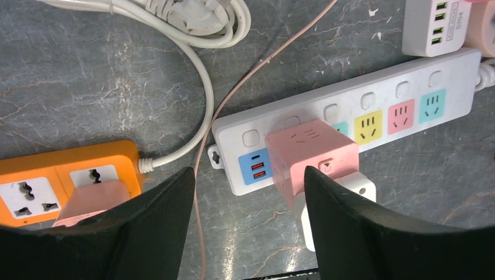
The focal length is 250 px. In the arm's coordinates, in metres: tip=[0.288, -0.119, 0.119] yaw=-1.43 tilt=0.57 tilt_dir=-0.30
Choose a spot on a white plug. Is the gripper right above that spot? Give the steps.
White plug: pixel (355, 182)
Where the gripper would land: (223, 128)
Gap right in the picture ≈ 0.088 m
Gap up in the picture ≈ -0.028 m
Picture right, in the arm's axes = (cos(yaw), sin(yaw)) = (cos(-1.43), sin(-1.43)) = (0.140, -0.990)
Picture up, in the arm's axes = (-sin(yaw), cos(yaw)) = (0.990, 0.140)
Move = gap right × picture right + gap up × picture up = 0.088 × (0.140, -0.990) + (-0.028) × (0.990, 0.140) = (-0.015, -0.091) m
Target = tip + move = (0.288, -0.119) + (-0.015, -0.091) = (0.273, -0.210) m
Length of the move = √((-0.015)² + (-0.091)²) = 0.092 m
Lined up (within 0.02 m)? 0.092 ≥ 0.02, so no
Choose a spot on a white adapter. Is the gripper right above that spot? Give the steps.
White adapter: pixel (435, 17)
Where the gripper would land: (223, 128)
Gap right in the picture ≈ 0.210 m
Gap up in the picture ≈ 0.094 m
Picture right, in the arm's axes = (cos(yaw), sin(yaw)) = (cos(-1.43), sin(-1.43)) = (0.140, -0.990)
Picture up, in the arm's axes = (-sin(yaw), cos(yaw)) = (0.990, 0.140)
Move = gap right × picture right + gap up × picture up = 0.210 × (0.140, -0.990) + 0.094 × (0.990, 0.140) = (0.122, -0.195) m
Target = tip + move = (0.288, -0.119) + (0.122, -0.195) = (0.410, -0.314) m
Length of the move = √(0.122² + (-0.195)²) = 0.230 m
Lined up (within 0.02 m)? 0.230 ≥ 0.02, so no
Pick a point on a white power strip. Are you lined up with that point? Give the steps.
White power strip: pixel (425, 87)
Where the gripper would land: (223, 128)
Gap right in the picture ≈ 0.218 m
Gap up in the picture ≈ 0.028 m
Picture right, in the arm's axes = (cos(yaw), sin(yaw)) = (cos(-1.43), sin(-1.43)) = (0.140, -0.990)
Picture up, in the arm's axes = (-sin(yaw), cos(yaw)) = (0.990, 0.140)
Move = gap right × picture right + gap up × picture up = 0.218 × (0.140, -0.990) + 0.028 × (0.990, 0.140) = (0.058, -0.212) m
Target = tip + move = (0.288, -0.119) + (0.058, -0.212) = (0.346, -0.331) m
Length of the move = √(0.058² + (-0.212)²) = 0.220 m
Lined up (within 0.02 m)? 0.220 ≥ 0.02, so no
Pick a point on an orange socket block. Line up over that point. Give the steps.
Orange socket block: pixel (37, 179)
Where the gripper would land: (223, 128)
Gap right in the picture ≈ -0.148 m
Gap up in the picture ≈ -0.027 m
Picture right, in the arm's axes = (cos(yaw), sin(yaw)) = (cos(-1.43), sin(-1.43)) = (0.140, -0.990)
Picture up, in the arm's axes = (-sin(yaw), cos(yaw)) = (0.990, 0.140)
Move = gap right × picture right + gap up × picture up = -0.148 × (0.140, -0.990) + (-0.027) × (0.990, 0.140) = (-0.047, 0.143) m
Target = tip + move = (0.288, -0.119) + (-0.047, 0.143) = (0.241, 0.024) m
Length of the move = √((-0.047)² + 0.143²) = 0.151 m
Lined up before moving (within 0.02 m)? 0.151 ≥ 0.02, so no
